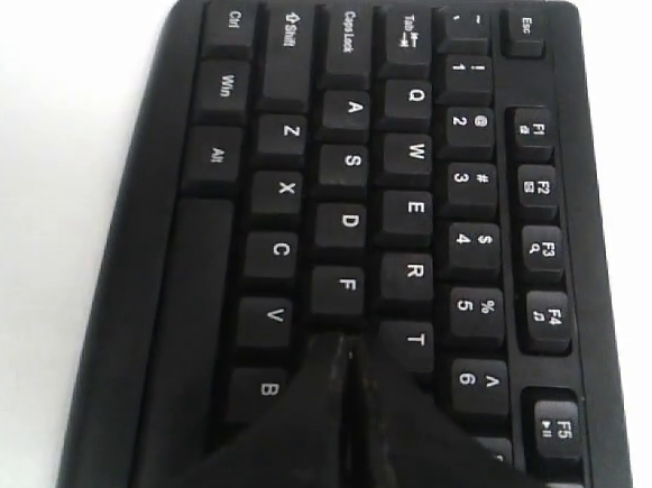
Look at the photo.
Of two statements, 'the key at (211, 173) is left of the centre' and 'the key at (211, 173) is right of the centre', which is false, the first or the second?
=> the second
Would the key at (211, 173) be in the half of this photo touching the neighbouring image if the neighbour went on the left?
=> yes
